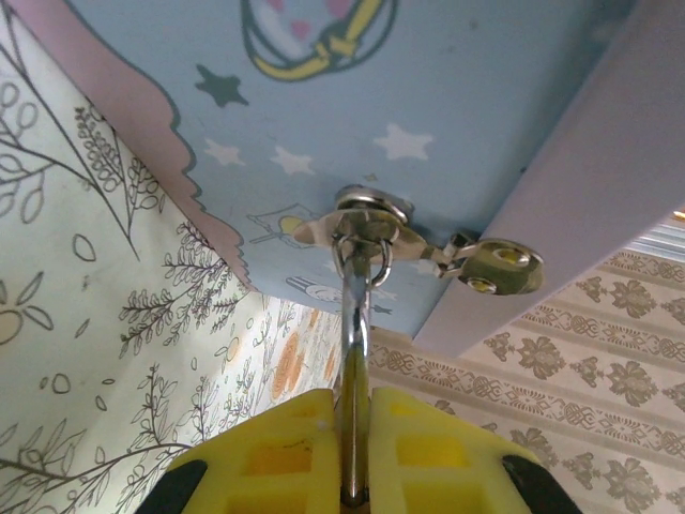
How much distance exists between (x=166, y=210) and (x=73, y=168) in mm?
26

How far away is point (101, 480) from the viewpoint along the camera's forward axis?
89mm

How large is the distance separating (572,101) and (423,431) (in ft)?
0.183

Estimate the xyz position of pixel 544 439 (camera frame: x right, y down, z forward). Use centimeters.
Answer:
(28.3, 26.0, 59.1)

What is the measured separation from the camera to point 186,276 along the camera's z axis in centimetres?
10.1

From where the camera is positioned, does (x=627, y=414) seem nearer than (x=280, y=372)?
No

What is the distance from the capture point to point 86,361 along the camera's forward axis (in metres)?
0.074

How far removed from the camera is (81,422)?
7.7 cm

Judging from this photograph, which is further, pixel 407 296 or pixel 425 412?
pixel 407 296

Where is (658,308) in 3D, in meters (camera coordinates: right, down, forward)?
(0.511, 0.084, 0.674)

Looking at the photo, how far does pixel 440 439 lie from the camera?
71 mm

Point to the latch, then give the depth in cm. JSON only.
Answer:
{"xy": [370, 223], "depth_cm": 6.8}

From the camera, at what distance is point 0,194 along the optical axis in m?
0.051

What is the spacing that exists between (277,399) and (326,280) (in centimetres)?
15.8

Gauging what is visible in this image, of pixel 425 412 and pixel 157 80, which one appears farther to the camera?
pixel 425 412

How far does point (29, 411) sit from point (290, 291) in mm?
77

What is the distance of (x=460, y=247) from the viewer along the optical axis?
7.0 centimetres

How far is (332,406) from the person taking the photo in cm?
8.1
